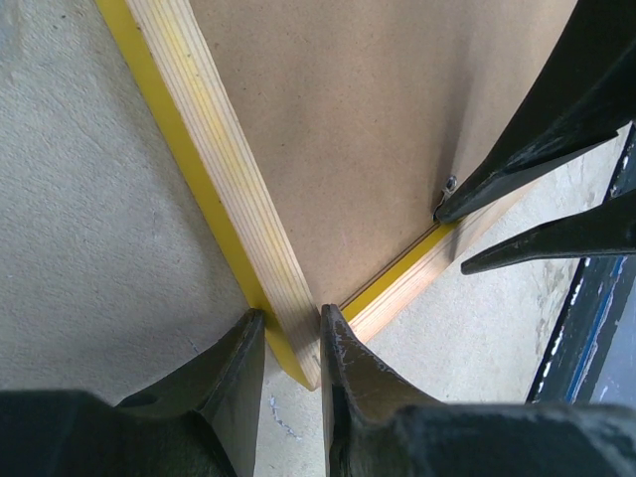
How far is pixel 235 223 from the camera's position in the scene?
12.4 cm

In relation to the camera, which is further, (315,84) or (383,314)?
(383,314)

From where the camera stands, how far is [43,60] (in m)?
0.102

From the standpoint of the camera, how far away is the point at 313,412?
18.3 cm

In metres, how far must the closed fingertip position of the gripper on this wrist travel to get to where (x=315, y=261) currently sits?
0.021

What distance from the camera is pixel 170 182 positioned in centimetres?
12.6

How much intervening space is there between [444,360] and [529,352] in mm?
108

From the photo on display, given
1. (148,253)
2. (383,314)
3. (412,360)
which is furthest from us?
(412,360)

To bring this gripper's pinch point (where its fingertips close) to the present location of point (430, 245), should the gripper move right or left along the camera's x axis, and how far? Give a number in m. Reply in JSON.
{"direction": "right", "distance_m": 0.057}

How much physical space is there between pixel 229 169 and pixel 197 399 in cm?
6.8

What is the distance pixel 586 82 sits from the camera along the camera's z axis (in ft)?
0.369

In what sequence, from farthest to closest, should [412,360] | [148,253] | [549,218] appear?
[549,218] → [412,360] → [148,253]

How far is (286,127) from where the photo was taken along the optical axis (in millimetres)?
139

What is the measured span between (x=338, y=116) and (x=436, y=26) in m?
0.063

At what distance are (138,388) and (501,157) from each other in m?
0.141

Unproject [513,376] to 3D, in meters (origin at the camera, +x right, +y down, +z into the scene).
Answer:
(0.139, 0.098, 0.301)

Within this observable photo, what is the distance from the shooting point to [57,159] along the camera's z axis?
0.353 feet

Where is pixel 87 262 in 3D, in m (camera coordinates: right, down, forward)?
(-0.063, 0.007, 0.117)

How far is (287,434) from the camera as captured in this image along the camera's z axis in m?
0.176

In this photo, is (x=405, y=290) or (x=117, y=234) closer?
(x=117, y=234)

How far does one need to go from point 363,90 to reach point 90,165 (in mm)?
94

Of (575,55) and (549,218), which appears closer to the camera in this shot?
(575,55)

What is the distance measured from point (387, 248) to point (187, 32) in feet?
0.360

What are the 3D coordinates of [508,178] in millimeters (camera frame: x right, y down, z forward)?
(70, -22, 158)

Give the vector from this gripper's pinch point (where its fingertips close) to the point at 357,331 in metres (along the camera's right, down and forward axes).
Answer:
(0.023, 0.009, 0.015)

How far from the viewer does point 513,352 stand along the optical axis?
0.293 m

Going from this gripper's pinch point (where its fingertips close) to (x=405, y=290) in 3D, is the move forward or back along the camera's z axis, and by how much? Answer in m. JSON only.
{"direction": "forward", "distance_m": 0.030}
